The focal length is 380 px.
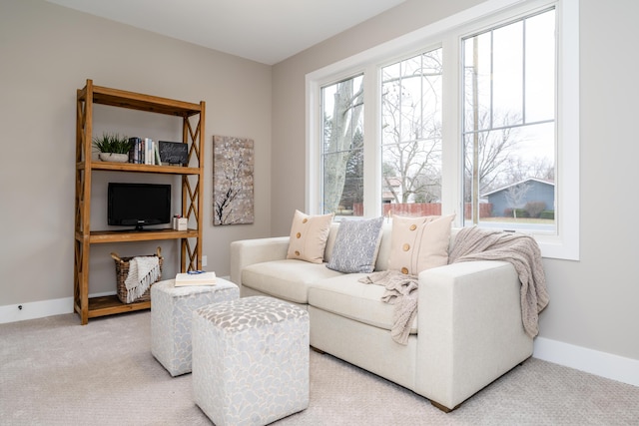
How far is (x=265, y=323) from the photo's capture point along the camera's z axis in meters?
1.71

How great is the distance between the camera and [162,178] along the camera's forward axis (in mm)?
3963

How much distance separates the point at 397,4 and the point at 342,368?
297 cm

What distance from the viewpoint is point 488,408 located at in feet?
6.04

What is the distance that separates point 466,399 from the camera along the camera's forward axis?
6.24ft

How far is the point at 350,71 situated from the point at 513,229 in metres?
2.25

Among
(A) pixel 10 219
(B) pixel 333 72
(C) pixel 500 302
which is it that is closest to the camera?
(C) pixel 500 302

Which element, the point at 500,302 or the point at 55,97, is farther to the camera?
the point at 55,97

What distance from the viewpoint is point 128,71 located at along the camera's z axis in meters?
3.75

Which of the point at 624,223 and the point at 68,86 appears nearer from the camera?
the point at 624,223

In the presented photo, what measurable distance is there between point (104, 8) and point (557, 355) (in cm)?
450

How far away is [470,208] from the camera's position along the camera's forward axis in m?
2.90

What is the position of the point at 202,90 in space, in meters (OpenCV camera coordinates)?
(-1.31, -1.38, 4.25)

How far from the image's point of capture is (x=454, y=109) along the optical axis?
9.67 ft

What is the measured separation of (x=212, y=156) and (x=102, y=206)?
125cm

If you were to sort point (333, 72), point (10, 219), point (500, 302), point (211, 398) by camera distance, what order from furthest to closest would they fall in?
point (333, 72) > point (10, 219) > point (500, 302) > point (211, 398)

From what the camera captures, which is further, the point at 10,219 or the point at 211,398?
the point at 10,219

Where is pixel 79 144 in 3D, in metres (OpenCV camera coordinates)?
(-2.14, -0.62, 3.39)

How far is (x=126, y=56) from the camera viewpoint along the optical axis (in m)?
3.73

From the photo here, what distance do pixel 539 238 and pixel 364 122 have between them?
6.21 feet

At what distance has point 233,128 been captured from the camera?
449 centimetres

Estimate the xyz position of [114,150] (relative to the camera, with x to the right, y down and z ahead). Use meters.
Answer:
(-1.80, -0.55, 3.33)

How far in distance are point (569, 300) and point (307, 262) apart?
6.06ft
